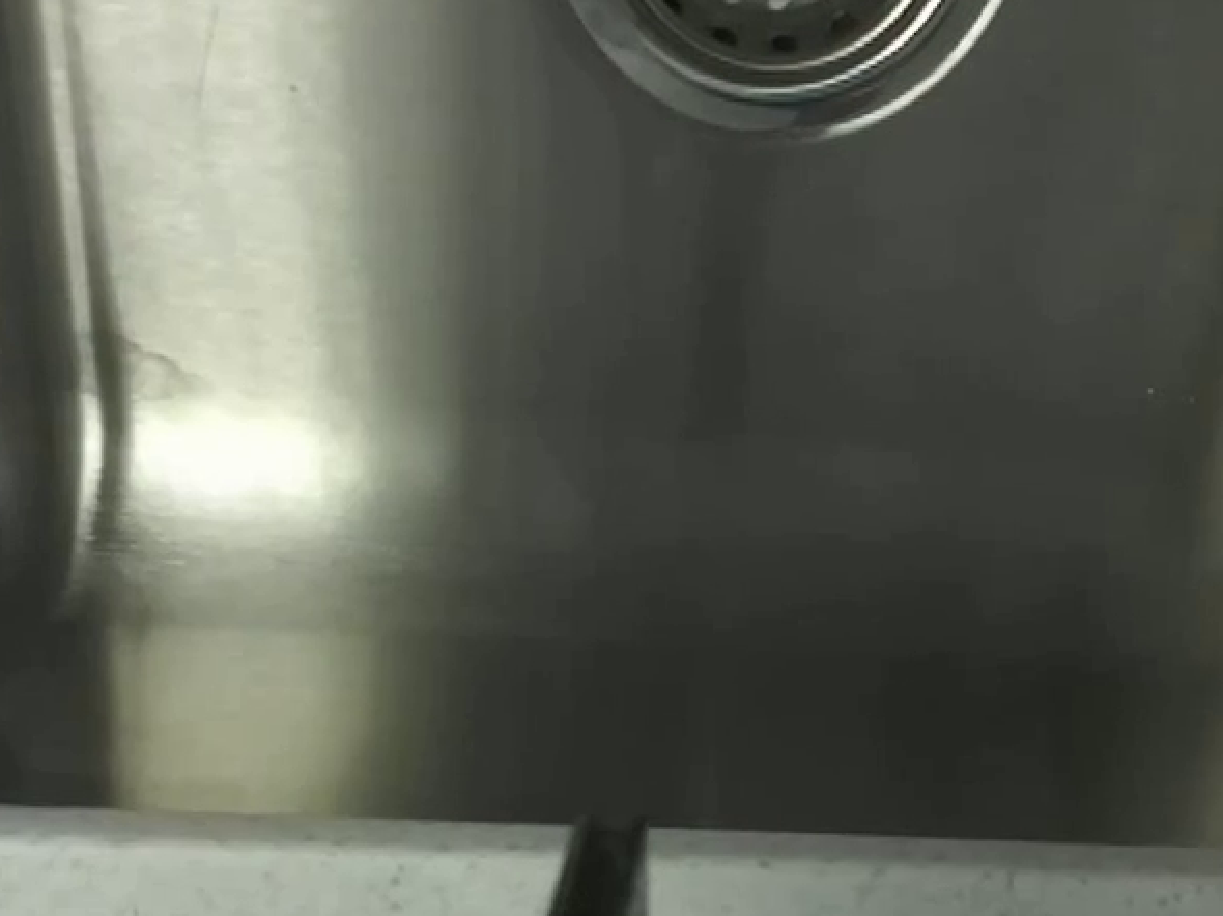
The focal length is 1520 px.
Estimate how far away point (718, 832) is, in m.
0.303
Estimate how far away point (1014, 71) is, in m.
0.377
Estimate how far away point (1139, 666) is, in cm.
43.0
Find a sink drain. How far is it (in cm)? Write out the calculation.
Position in the image: (780, 19)
Opposite edges: (585, 23), (983, 23)
Size in pixels = 983 - 585 = 398 px
Actual size: about 9.7 cm
Distance = focal length * actual size / size in pixels = 1520 * 9.7 / 398 = 37.0 cm
